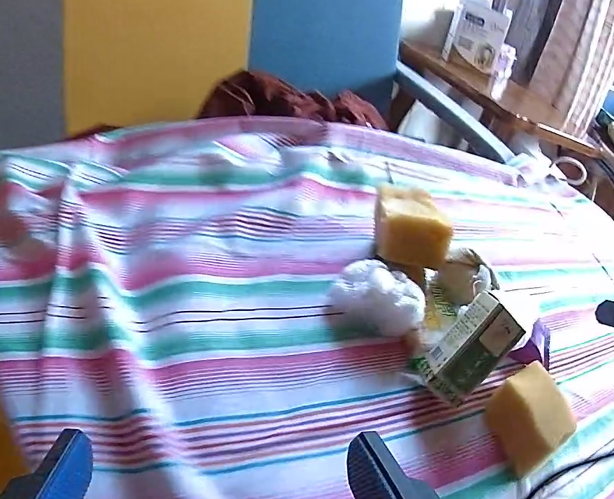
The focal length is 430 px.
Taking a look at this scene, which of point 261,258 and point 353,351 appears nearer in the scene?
point 353,351

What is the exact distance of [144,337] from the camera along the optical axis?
25.5 centimetres

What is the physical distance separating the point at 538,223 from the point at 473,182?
110mm

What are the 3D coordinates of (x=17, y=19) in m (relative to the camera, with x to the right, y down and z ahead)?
(-0.533, -0.495, 0.626)

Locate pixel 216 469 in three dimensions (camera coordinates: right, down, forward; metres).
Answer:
(-0.044, 0.113, 0.196)

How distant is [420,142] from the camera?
553mm

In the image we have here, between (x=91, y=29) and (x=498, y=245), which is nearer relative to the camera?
(x=498, y=245)

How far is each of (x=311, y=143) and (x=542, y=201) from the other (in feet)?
1.30

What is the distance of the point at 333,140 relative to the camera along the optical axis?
47.9 cm

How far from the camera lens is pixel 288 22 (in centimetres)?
84.4

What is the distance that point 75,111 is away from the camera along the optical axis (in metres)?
0.77

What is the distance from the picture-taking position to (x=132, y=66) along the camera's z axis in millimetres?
772

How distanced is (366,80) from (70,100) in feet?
2.19

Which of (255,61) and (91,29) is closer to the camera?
(91,29)

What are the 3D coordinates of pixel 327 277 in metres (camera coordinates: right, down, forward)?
(0.016, 0.022, 0.338)

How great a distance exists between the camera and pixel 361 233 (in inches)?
15.65

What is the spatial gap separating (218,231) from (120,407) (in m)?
0.17

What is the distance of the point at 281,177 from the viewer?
1.336 ft

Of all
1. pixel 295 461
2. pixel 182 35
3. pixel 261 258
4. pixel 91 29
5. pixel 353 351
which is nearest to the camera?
pixel 295 461

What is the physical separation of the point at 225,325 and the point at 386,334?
112 millimetres

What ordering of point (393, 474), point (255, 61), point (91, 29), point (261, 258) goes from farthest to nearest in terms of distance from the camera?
point (255, 61) > point (91, 29) > point (261, 258) > point (393, 474)

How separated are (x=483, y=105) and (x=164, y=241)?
93.8 centimetres

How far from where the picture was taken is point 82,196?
13.12 inches
